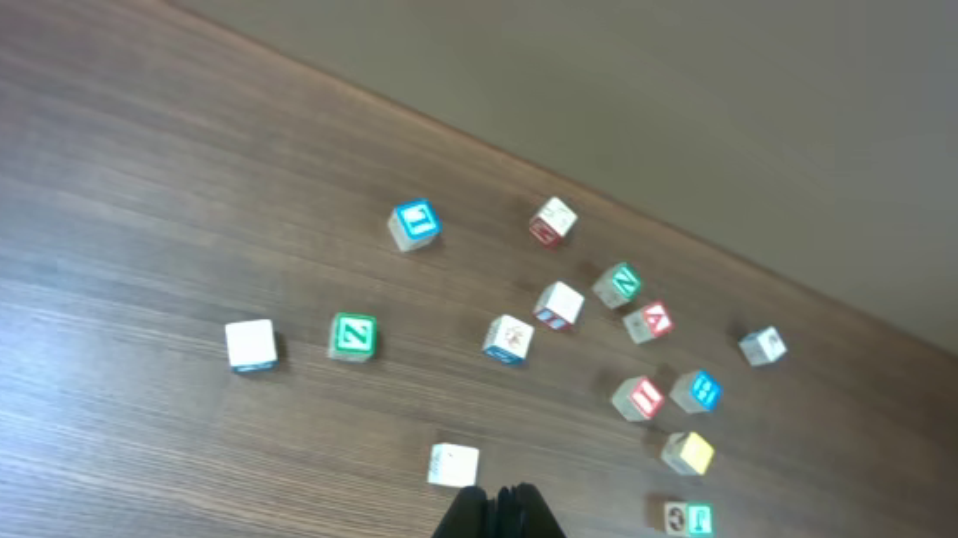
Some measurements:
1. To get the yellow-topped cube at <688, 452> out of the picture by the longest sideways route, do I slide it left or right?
left
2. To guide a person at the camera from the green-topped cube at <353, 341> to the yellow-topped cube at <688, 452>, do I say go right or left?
right
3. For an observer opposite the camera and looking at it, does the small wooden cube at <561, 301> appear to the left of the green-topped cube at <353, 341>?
yes
